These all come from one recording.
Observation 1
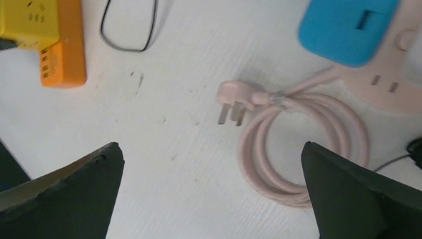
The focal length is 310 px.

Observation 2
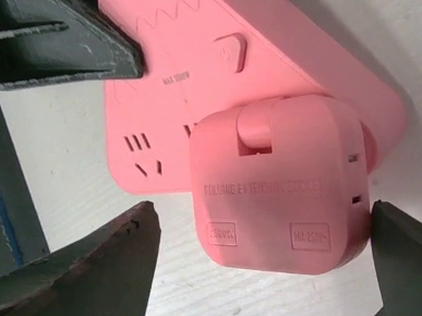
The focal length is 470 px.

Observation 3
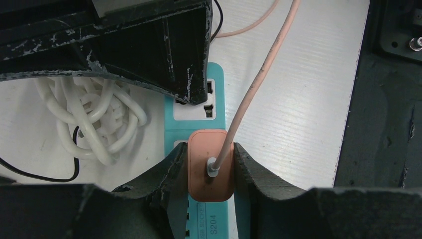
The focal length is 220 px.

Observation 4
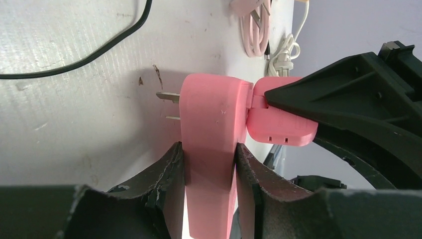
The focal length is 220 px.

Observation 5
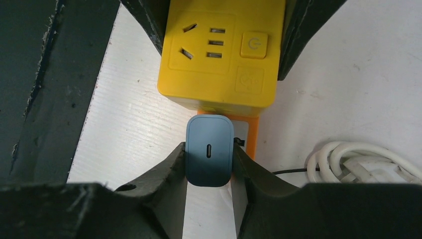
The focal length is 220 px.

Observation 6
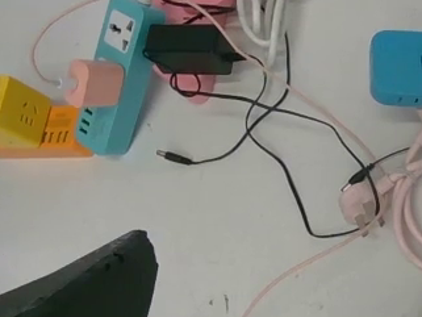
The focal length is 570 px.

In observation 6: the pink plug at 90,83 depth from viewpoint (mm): 551
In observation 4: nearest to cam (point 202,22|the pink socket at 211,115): pink socket at 211,115
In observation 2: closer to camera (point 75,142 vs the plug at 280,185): plug at 280,185
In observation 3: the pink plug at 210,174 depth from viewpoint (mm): 124
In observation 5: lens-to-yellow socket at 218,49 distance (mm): 107
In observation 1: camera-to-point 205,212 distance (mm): 326
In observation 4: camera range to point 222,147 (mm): 118
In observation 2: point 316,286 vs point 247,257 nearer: point 247,257
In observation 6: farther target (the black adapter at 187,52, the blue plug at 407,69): black adapter
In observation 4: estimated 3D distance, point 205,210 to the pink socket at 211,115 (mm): 66
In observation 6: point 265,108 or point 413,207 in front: point 413,207
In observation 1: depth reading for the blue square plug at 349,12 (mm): 213
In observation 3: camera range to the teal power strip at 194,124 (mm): 170
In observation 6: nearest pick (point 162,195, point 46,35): point 162,195
